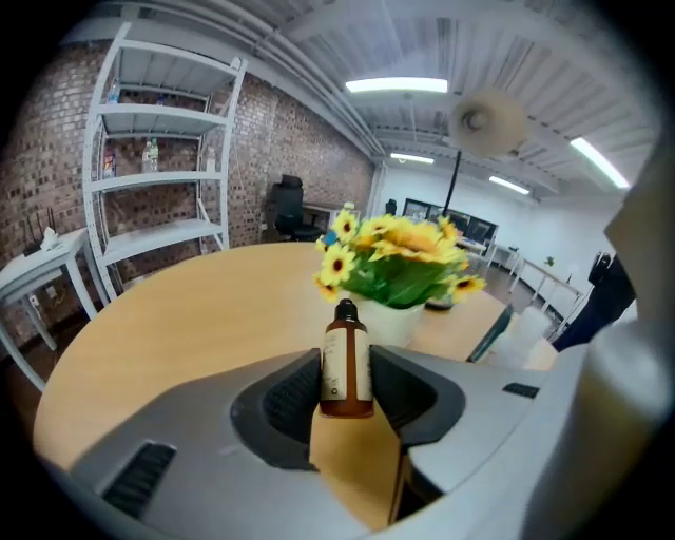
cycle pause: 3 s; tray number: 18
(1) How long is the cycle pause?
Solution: The cycle pause is 3 seconds.
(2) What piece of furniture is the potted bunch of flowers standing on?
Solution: a round wooden table
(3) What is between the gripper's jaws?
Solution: a small brown bottle
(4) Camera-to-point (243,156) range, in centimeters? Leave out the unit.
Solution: 153.6
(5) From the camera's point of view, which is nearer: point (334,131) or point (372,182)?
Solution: point (334,131)
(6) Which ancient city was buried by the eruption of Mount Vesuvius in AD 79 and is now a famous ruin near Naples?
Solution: The city was Pompeii.
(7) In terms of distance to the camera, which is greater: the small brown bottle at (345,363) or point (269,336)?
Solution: point (269,336)
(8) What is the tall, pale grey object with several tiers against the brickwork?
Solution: a shelving unit
